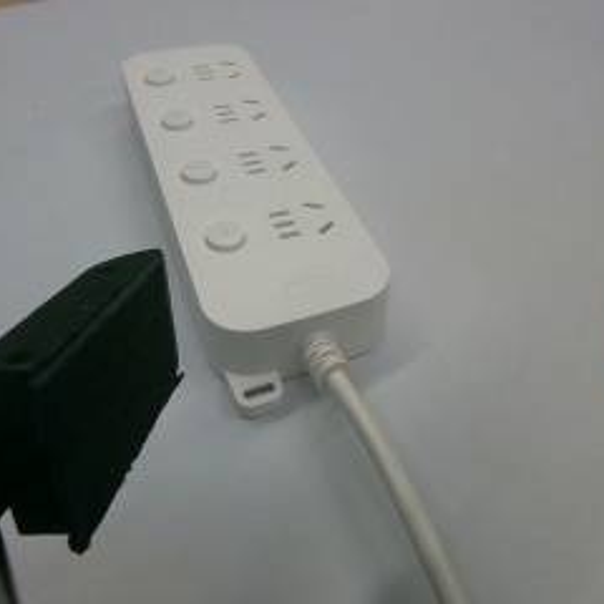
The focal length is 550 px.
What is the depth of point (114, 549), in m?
0.150
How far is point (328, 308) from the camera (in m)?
0.180
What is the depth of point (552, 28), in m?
0.438
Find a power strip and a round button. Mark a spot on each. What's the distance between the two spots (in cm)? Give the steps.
Power strip: pixel (288, 268), depth ~ 19.1 cm
Round button: pixel (225, 235), depth ~ 19.8 cm
Difference across the image ~ 2.7 cm
Depth difference = 19.8 - 19.1 = 0.7 cm
Straight-line distance = sqrt(difference across the image**2 + depth difference**2) = sqrt(2.7**2 + 0.7**2) = 2.8 cm
